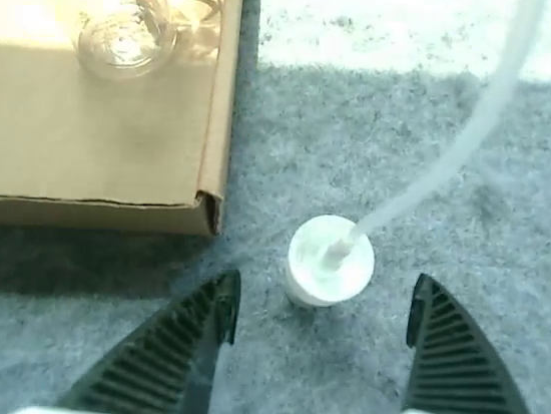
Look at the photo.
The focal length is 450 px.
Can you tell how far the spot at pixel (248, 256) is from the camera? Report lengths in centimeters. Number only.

15.9

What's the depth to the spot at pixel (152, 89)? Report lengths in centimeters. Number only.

18.0

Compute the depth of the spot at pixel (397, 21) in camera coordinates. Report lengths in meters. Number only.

0.197

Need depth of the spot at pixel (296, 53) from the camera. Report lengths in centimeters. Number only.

18.9

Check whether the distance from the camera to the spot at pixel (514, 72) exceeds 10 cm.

Yes

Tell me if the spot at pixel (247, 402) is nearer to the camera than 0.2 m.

Yes

